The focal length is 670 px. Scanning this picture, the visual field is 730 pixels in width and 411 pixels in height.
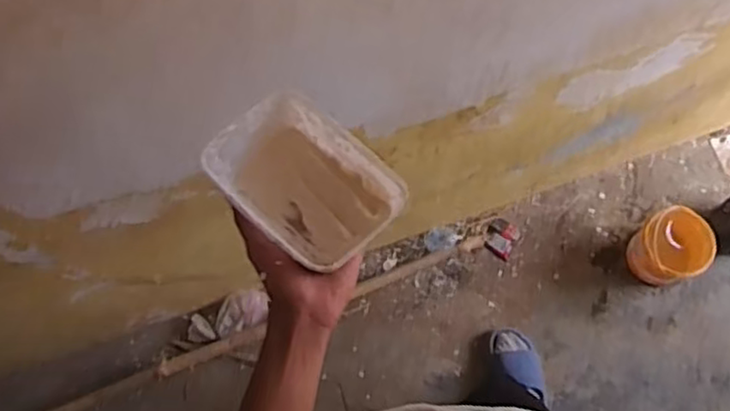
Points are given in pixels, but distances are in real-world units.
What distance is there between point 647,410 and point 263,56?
50.70 inches

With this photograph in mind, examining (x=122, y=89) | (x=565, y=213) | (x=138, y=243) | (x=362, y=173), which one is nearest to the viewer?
(x=362, y=173)

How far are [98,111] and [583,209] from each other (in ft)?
4.22

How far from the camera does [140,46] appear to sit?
665 mm

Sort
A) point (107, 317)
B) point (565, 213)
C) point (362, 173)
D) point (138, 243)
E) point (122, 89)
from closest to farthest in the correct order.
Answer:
point (362, 173)
point (122, 89)
point (138, 243)
point (107, 317)
point (565, 213)

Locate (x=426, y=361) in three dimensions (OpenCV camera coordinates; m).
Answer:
(0.147, 0.373, 1.610)

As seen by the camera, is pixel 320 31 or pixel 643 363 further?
pixel 643 363

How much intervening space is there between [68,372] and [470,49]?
1209mm

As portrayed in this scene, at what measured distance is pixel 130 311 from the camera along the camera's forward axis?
153.3 centimetres

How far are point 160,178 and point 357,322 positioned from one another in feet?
2.70

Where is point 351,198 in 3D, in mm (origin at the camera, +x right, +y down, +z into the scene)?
(-12, -6, 618)

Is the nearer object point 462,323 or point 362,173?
point 362,173

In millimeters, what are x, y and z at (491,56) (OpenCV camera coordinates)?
(173, -204, 915)

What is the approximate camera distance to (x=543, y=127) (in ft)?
4.14

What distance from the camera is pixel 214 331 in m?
1.62

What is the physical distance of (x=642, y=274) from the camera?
162.4 centimetres

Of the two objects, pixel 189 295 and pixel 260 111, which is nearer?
pixel 260 111

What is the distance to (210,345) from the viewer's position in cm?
160.8

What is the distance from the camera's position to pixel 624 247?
1659mm

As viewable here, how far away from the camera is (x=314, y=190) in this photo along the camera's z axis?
2.077 ft

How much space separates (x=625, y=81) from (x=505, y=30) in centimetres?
42.2

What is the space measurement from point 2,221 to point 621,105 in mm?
1091

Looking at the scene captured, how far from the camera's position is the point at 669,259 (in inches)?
60.23
